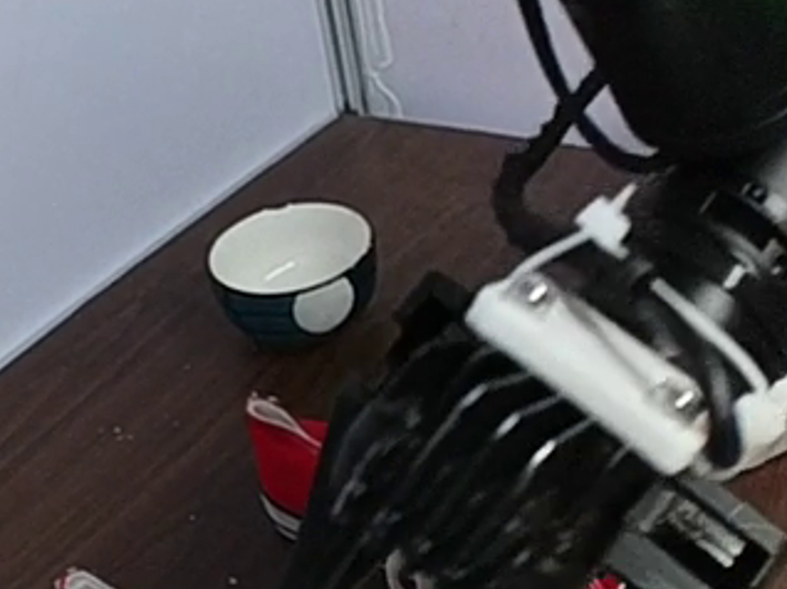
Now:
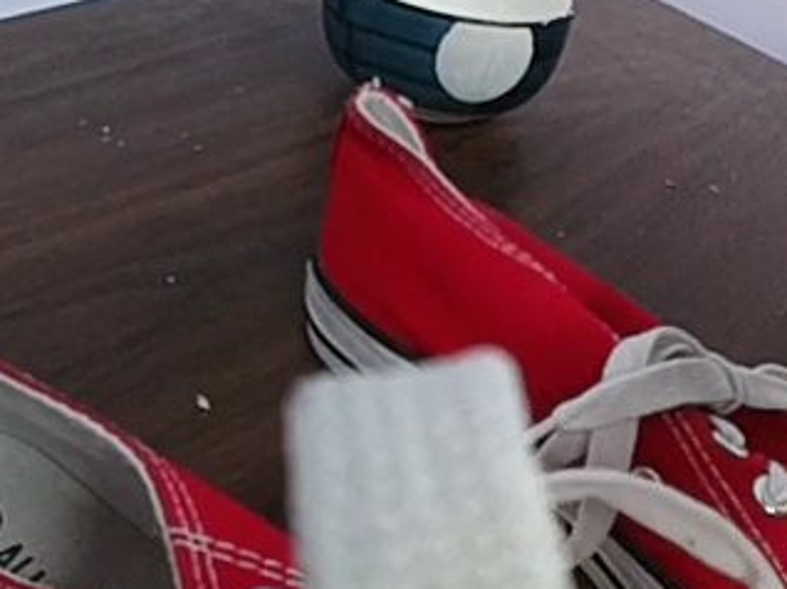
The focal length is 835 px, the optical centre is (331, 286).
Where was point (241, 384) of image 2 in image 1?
[248, 565]
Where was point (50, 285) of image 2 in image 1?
[130, 544]
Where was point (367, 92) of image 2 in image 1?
[252, 401]
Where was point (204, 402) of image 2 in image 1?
[233, 580]
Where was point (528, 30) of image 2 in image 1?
[344, 278]
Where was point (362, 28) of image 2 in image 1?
[244, 313]
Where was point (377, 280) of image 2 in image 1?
[293, 492]
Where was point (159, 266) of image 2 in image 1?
[184, 511]
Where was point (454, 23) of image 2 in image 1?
[296, 296]
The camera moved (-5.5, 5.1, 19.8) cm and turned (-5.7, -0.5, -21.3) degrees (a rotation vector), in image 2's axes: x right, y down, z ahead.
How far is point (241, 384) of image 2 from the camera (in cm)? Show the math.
In image 1: (248, 565)
Lens distortion: too large to triangulate
Depth by eye: about 23.4 cm
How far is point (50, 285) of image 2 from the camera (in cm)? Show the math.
In image 1: (130, 544)
Lens distortion: too large to triangulate
Depth by eye: about 25.5 cm
